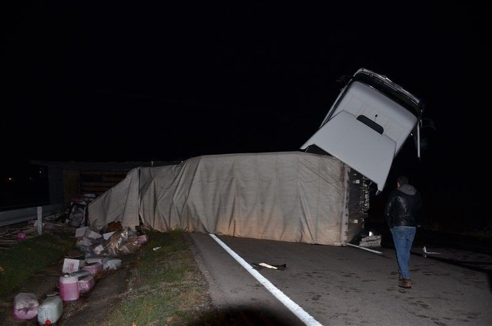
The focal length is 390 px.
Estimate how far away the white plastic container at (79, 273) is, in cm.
761.1
